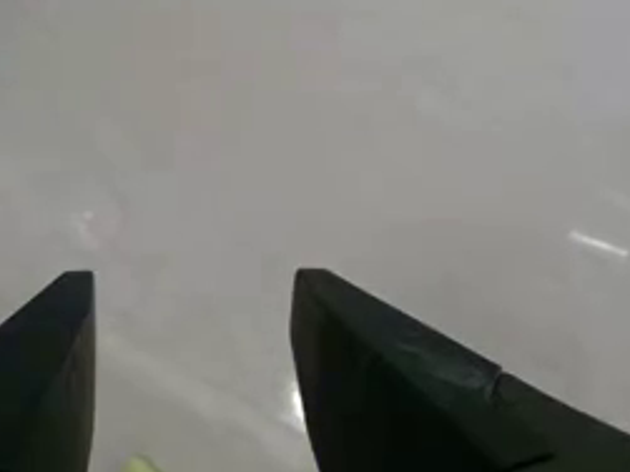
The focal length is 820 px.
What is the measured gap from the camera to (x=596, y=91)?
36.9 centimetres

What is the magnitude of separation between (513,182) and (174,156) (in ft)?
0.50

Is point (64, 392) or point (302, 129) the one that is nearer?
point (64, 392)

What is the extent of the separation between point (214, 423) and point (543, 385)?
0.14 metres

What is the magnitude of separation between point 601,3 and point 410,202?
115 mm

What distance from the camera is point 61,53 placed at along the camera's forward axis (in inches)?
16.25

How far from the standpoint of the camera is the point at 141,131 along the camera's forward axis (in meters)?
0.40

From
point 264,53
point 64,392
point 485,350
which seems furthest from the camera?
point 264,53

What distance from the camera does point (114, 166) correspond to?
40.0cm

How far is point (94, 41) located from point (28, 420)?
37.7 cm

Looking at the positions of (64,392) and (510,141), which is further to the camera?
(510,141)

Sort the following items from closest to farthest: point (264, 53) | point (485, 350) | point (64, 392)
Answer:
point (64, 392) < point (485, 350) < point (264, 53)

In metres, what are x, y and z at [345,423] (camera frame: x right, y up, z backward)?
(0.003, -0.020, -0.093)

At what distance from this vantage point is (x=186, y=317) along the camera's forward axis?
1.262 feet

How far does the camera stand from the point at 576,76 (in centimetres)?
37.1

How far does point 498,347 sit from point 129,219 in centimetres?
17.4

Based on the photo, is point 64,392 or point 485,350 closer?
point 64,392

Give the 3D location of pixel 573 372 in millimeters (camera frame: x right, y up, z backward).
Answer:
(99, -53, -358)

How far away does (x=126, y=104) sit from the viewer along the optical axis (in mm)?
403

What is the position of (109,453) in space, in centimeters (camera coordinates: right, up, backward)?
(-9.7, -10.2, -38.2)

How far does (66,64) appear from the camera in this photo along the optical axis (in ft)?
1.35

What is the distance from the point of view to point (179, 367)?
0.38 m

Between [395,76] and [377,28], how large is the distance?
0.081 feet
